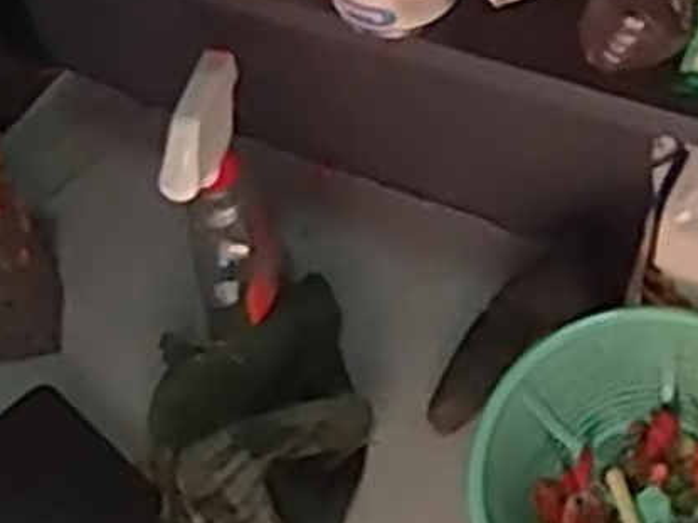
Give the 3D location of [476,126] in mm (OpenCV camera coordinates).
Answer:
(100, -105, 1027)

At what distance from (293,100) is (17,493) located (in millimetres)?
353

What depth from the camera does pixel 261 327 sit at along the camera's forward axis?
33.86 inches

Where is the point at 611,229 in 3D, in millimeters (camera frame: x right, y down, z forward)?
(172, -21, 863)

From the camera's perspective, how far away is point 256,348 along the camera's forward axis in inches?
33.82

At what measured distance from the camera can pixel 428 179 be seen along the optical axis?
3.456 feet

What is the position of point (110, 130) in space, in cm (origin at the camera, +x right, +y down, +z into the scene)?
(-18.8, -10.4, 104.7)

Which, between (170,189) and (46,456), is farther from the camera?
(46,456)

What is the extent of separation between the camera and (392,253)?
0.951m

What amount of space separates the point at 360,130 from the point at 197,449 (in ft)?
1.086

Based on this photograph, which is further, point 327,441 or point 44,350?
point 44,350

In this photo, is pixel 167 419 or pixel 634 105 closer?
pixel 634 105

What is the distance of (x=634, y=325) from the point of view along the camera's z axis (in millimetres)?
767

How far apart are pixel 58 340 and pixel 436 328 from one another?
26.5 centimetres

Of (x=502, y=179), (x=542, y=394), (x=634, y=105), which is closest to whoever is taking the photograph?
(x=634, y=105)

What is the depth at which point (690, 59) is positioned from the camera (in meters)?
0.667

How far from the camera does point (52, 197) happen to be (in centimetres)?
102.2

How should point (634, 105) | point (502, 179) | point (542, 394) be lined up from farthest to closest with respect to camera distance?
point (502, 179), point (542, 394), point (634, 105)

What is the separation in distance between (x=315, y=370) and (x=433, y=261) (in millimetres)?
130

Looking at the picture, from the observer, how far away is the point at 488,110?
3.338 ft

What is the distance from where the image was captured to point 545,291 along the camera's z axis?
869 millimetres

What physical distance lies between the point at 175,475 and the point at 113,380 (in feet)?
0.419

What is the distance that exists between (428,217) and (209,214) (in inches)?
8.52
